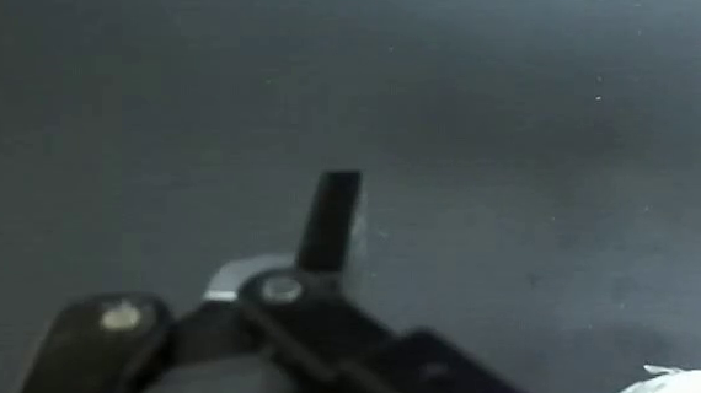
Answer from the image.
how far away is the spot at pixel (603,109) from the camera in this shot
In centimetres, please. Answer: Roughly 59.3 cm.
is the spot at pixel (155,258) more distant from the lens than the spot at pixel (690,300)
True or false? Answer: True.
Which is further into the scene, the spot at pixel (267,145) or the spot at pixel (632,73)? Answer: The spot at pixel (267,145).
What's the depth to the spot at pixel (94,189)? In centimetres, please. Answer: Roughly 74.3 cm.
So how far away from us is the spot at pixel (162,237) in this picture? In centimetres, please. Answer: Roughly 74.1 cm.
